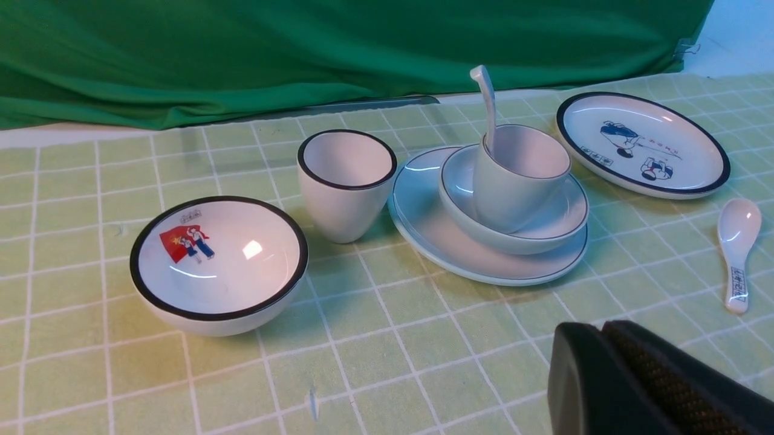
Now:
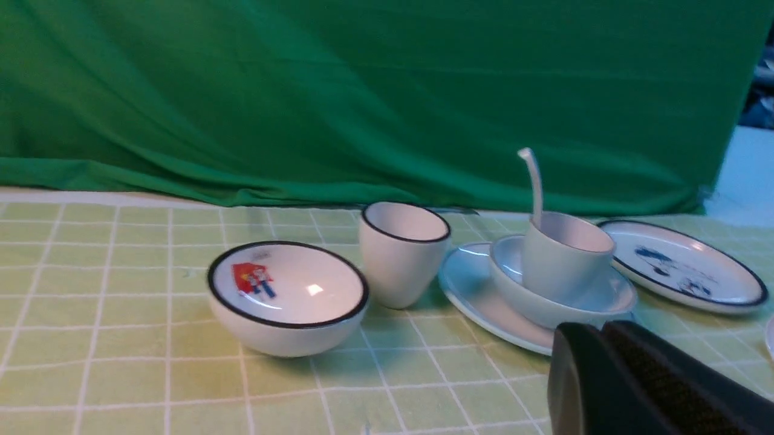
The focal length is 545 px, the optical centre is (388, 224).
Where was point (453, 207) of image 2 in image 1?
[411, 96]
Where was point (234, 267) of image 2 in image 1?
[163, 236]
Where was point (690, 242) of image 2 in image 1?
[660, 113]
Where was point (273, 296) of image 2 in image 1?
[211, 255]
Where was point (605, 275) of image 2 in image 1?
[560, 188]
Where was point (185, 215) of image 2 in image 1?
[111, 150]
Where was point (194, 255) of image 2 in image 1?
[125, 204]
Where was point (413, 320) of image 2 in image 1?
[362, 255]
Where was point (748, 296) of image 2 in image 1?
[709, 178]
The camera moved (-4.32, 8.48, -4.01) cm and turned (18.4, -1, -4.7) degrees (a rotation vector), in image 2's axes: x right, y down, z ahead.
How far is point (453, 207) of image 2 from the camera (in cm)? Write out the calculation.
Same point in image 1: (411, 96)
Lens distortion: small
Corrected for the turn = (411, 96) rotated by (-18.4, 1, 4.7) degrees = (423, 276)
Parallax in y = 276 - 207 = 69 px
Pixels from centre = 276 - 224 = 52 px
Depth = (focal length · move down - pixels from centre · move ahead) / parallax = (545 · 8.48 - 52 · (-4.01)) / 69 = (4621.6 - (-208.52)) / 69 = 4830.12 / 69 = 70.0 cm
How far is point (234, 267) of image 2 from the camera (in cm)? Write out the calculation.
Same point in image 1: (163, 236)
Lens distortion: small
Corrected for the turn = (163, 236) rotated by (-18.4, 1, 4.7) degrees = (154, 398)
Parallax in y = 398 - 267 = 131 px
Pixels from centre = 398 - 224 = 174 px
Depth = (focal length · move down - pixels from centre · move ahead) / parallax = (545 · 8.48 - 174 · (-4.01)) / 131 = (4621.6 - (-697.74)) / 131 = 5319.34 / 131 = 40.6 cm
